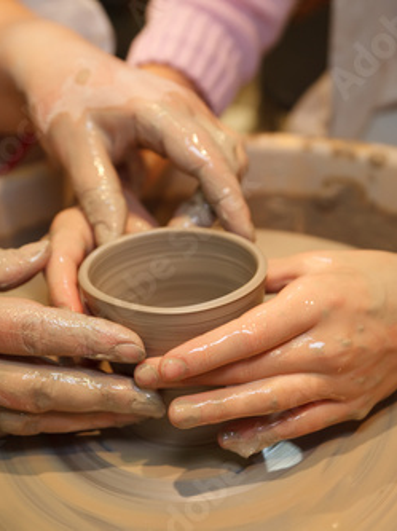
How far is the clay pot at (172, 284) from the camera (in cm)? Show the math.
Endpoints: (80, 289), (264, 289)
Physical span: about 8.5 cm
Apparent span = 264 - 80 = 184 px
Focal length: about 1270 px
Depth = focal length * physical span / apparent span = 1270 * 8.5 / 184 = 58.7 cm
